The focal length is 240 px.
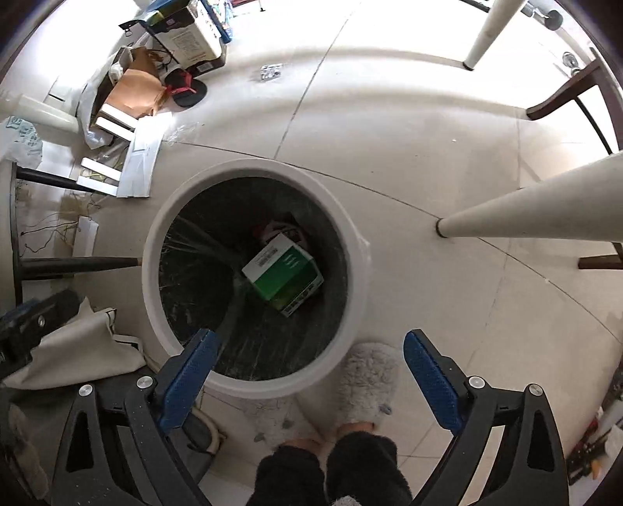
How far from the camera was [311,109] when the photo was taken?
1.518ft

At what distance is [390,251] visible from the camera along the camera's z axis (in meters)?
0.448

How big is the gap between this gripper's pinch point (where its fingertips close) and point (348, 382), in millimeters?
393

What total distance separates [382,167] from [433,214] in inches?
5.58

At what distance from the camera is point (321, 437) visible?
449 mm

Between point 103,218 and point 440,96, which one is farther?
point 103,218

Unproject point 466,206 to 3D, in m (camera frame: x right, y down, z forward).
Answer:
(0.339, -0.118, 0.425)

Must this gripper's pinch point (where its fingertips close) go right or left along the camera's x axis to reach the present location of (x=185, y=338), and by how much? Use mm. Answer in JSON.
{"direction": "left", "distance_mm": 149}

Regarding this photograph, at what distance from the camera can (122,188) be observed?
0.493 m

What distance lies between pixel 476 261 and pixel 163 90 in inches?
37.29

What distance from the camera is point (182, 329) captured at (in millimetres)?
261

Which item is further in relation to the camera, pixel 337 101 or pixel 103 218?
pixel 103 218

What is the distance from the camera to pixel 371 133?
0.448 m

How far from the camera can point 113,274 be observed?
52.3cm

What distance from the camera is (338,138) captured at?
0.456m

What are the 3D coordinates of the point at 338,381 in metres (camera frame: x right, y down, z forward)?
(0.064, 0.250, 0.458)

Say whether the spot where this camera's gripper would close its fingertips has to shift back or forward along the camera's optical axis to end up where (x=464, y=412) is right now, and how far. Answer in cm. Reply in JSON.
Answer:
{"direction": "back", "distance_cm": 7.2}

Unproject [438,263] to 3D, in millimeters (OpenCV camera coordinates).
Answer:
(264, 3, 437)

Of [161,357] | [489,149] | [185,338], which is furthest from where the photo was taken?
[161,357]

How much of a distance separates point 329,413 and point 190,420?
1.136 ft

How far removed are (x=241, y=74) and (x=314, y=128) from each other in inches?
11.39

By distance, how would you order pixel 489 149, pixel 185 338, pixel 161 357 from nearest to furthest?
pixel 185 338 < pixel 489 149 < pixel 161 357

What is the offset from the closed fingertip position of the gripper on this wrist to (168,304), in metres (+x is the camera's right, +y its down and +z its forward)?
(-0.168, 0.015, 0.122)

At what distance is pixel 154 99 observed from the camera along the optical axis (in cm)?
47.8

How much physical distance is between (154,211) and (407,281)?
601 mm

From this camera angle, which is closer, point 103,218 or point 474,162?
point 474,162

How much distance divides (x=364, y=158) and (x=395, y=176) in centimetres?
7.1
